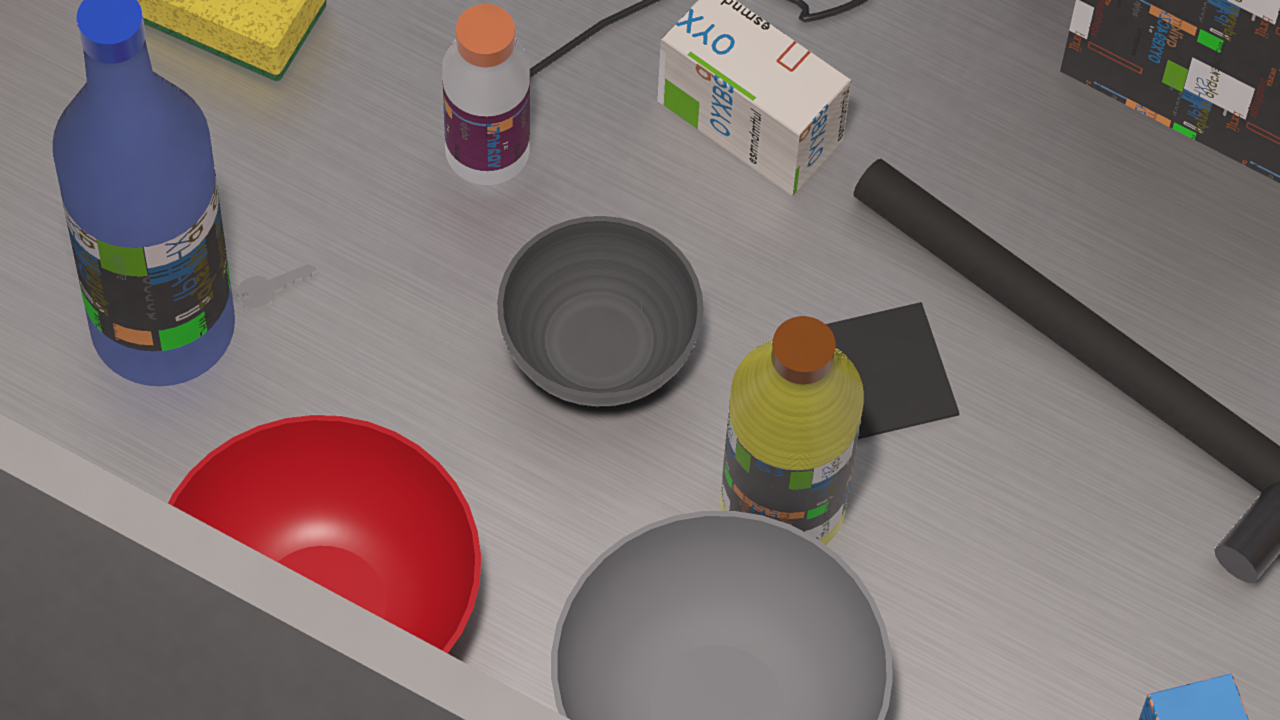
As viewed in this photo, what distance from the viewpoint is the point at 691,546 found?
2.024 m

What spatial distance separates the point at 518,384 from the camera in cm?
210.4

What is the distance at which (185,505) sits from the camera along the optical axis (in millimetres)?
2018

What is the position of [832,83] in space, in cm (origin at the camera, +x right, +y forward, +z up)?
(10.1, 211.6, 14.5)

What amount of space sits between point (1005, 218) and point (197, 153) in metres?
0.462

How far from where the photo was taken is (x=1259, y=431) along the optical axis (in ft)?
6.827

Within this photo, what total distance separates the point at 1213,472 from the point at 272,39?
1.792 feet

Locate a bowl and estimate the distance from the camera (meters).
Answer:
[600, 310], 2.121 meters

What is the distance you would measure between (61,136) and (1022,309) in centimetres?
51.5

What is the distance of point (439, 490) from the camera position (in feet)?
6.649

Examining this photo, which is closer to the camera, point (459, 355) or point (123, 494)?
point (123, 494)

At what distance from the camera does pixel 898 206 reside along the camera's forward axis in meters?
2.132

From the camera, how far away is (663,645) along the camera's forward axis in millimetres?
2033

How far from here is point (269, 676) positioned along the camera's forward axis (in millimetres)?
1619

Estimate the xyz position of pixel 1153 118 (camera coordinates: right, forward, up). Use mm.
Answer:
(278, 2185, 131)

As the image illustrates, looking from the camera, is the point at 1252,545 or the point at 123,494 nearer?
the point at 123,494

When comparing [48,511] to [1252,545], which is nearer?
[48,511]

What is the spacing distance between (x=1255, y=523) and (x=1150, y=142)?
0.242 metres
